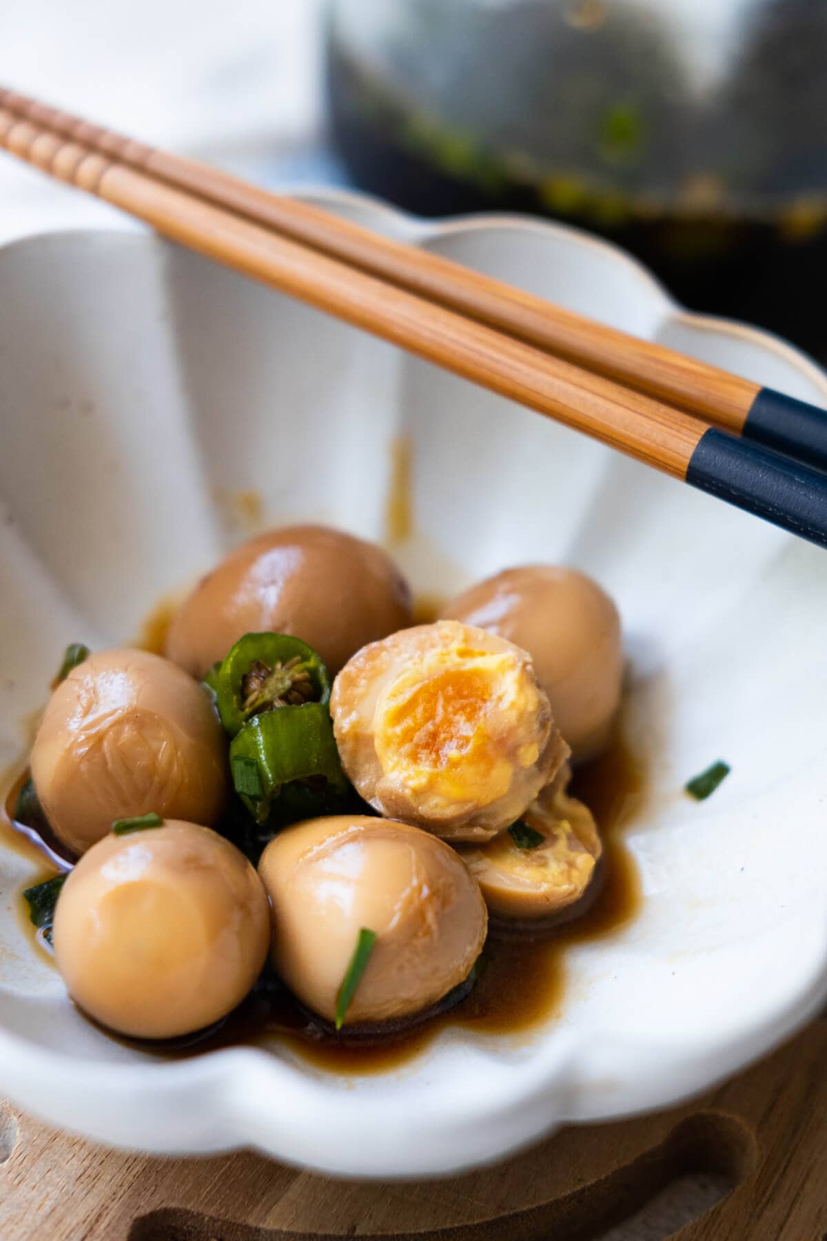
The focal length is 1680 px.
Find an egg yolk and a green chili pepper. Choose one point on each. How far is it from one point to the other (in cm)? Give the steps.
Egg yolk: pixel (457, 726), depth ~ 19.5 cm
Green chili pepper: pixel (284, 755), depth ~ 19.8 cm
Difference in the image plane ~ 2.1 cm
Depth difference = 19.8 - 19.5 = 0.3 cm
Straight-line distance = sqrt(difference in the image plane**2 + depth difference**2) = sqrt(2.1**2 + 0.3**2) = 2.1 cm
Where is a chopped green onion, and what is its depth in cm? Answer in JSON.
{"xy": [353, 973], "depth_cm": 17.9}
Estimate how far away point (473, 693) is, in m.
0.20
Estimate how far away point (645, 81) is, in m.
0.28
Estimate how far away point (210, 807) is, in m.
0.20
